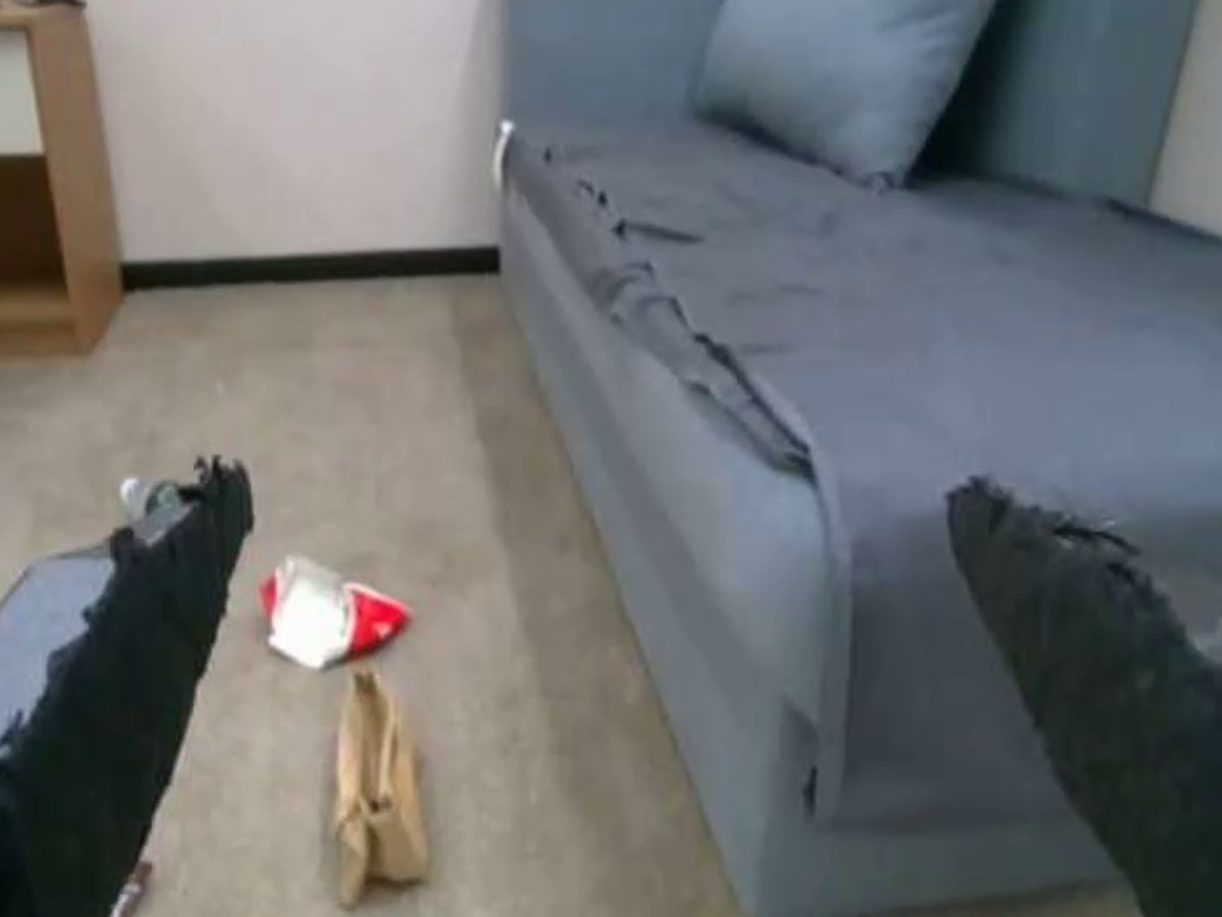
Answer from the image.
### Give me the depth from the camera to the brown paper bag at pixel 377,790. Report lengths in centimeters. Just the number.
74.0

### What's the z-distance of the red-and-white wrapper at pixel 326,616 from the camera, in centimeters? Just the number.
92.9

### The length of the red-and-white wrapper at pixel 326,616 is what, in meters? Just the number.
0.145

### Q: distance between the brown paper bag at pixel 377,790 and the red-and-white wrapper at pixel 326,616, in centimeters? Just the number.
23.0

